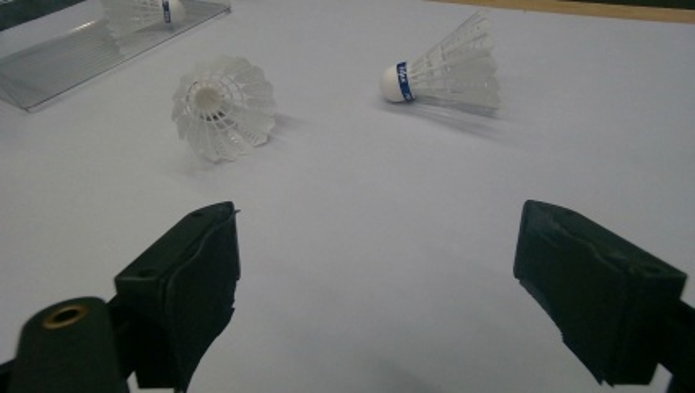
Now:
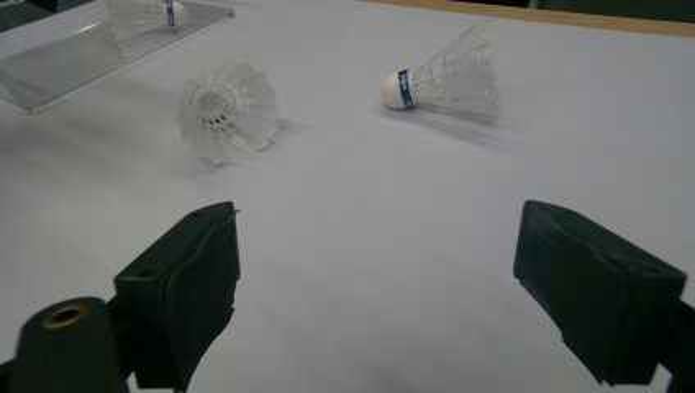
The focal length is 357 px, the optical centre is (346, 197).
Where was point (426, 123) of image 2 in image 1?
[426, 116]
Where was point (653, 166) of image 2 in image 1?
[656, 155]
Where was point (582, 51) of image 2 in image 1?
[583, 40]
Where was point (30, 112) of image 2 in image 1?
[27, 111]
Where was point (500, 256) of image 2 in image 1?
[501, 249]
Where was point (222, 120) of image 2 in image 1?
[219, 116]
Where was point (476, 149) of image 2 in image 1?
[476, 142]
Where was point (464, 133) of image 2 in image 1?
[464, 125]
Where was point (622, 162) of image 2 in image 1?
[624, 153]
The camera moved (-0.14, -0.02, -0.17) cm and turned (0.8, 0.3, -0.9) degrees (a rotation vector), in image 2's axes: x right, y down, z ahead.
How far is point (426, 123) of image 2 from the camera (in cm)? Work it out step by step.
Same point in image 1: (426, 116)
Lens distortion: small
With the camera's turn undone = (426, 116) rotated by (-0.8, -0.3, 0.9) degrees = (425, 123)
Shift in x = 425 - 426 = -1 px, too small to triangulate
Estimated depth ~ 24.6 cm
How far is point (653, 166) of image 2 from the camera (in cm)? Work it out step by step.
Same point in image 1: (656, 155)
Lens distortion: small
With the camera's turn undone = (656, 155) rotated by (-0.8, -0.3, 0.9) degrees = (653, 165)
Shift in y = 165 - 166 = -1 px, too small to triangulate
Estimated depth ~ 20.4 cm
